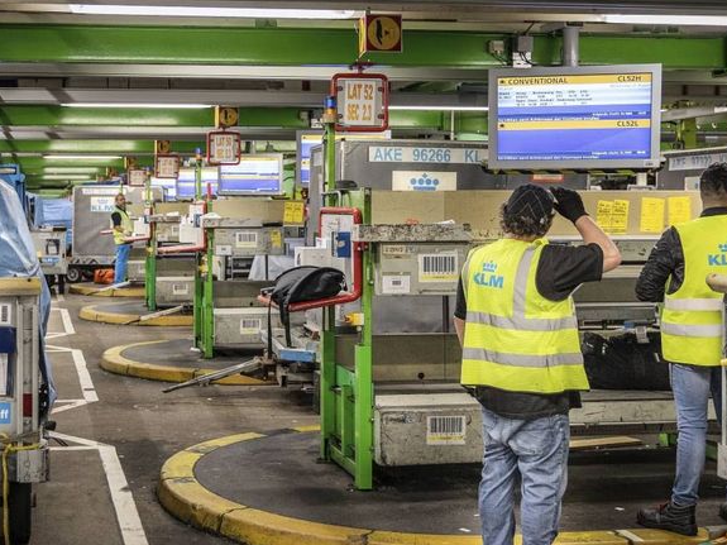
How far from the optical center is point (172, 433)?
11058 millimetres

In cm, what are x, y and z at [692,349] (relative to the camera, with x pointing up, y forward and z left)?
(-45, 662, -191)

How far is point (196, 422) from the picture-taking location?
11613 mm

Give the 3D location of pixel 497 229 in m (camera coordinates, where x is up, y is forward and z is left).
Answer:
(0.33, 8.77, -1.03)

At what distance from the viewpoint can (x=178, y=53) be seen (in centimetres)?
1334

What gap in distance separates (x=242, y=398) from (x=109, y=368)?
294 cm

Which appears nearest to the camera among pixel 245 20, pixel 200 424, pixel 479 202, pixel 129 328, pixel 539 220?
pixel 539 220

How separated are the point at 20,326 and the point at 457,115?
15440 millimetres

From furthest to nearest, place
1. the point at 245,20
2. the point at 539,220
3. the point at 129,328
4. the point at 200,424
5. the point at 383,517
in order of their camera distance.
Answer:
the point at 129,328, the point at 245,20, the point at 200,424, the point at 383,517, the point at 539,220

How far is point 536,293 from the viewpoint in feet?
18.5

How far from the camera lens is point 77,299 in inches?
1154

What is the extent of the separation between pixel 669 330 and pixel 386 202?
9.06ft

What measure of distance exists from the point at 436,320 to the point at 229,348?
244 inches

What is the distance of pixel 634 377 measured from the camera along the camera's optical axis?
874 cm

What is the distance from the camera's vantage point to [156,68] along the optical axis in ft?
46.1

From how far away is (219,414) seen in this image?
1218cm

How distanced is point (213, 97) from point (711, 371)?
1358 centimetres

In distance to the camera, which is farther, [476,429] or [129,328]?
[129,328]

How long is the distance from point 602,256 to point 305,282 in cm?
412

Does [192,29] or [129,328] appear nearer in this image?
[192,29]

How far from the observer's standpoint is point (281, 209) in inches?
665

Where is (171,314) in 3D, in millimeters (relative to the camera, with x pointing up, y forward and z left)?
(-815, 22230, 3758)

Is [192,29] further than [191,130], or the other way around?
[191,130]
